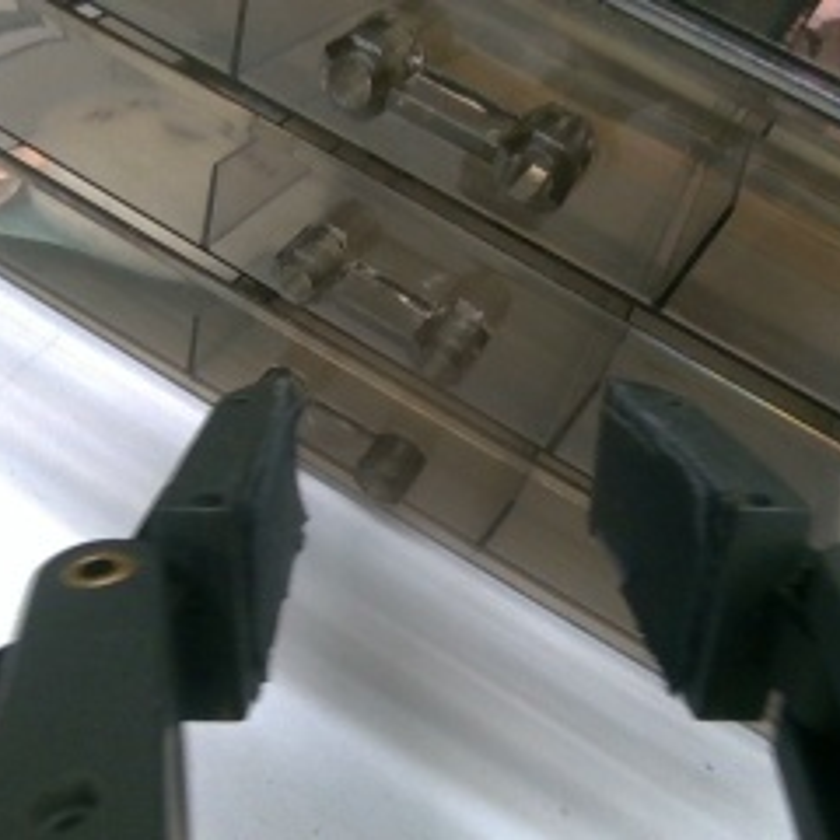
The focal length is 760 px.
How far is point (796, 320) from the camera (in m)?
0.100
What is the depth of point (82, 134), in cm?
13.5
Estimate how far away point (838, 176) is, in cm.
8.8
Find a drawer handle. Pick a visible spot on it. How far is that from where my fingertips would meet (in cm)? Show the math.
Where the fingertips would meet: pixel (446, 478), depth ≈ 11.2 cm
Drawer handle: pixel (533, 148), depth ≈ 9.9 cm
Ahead = object depth − fingertip depth = 9.9 − 11.2 = -1.3 cm
Right of the fingertips ≈ 1.0 cm
Down from the fingertips ≈ -4.4 cm
Straight-line distance = √(ahead² + right² + down²) = √((-1.3)² + 1.0² + (-4.4)²) = 4.7 cm
